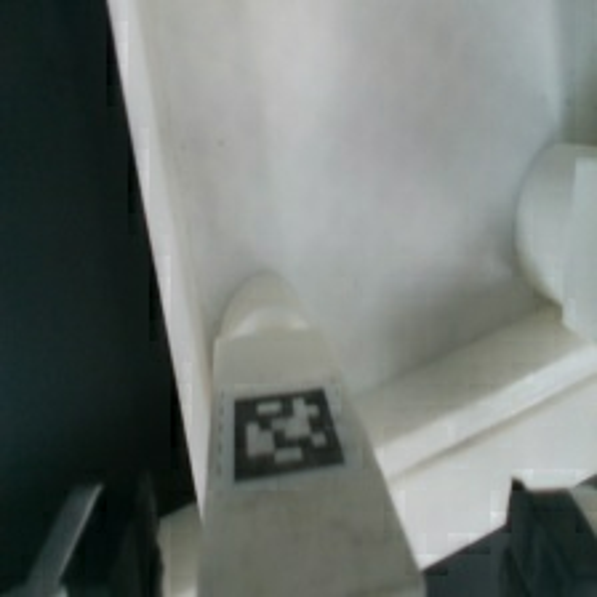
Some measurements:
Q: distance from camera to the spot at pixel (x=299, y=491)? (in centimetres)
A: 7.2 cm
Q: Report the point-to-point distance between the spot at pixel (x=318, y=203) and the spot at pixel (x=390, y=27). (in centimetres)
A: 4.1 cm
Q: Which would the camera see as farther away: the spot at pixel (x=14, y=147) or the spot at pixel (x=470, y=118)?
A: the spot at pixel (x=470, y=118)
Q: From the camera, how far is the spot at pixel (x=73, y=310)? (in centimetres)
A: 13.9 cm
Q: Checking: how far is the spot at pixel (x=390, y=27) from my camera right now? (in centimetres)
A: 14.3 cm
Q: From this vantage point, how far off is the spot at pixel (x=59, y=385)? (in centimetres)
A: 14.2 cm
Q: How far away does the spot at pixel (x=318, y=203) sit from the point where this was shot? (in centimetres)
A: 14.7 cm
